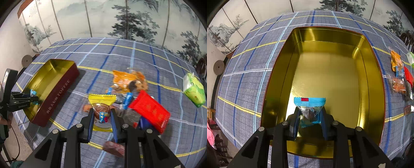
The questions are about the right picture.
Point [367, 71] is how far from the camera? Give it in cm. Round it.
Roughly 14 cm from the viewpoint.

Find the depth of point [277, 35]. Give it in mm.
Maybe 228 mm.

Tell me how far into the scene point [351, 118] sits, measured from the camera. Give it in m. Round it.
0.12 m, roughly.

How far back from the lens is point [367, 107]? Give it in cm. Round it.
I'd say 12 cm.

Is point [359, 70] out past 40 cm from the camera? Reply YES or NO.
NO

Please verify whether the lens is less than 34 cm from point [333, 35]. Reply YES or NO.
YES

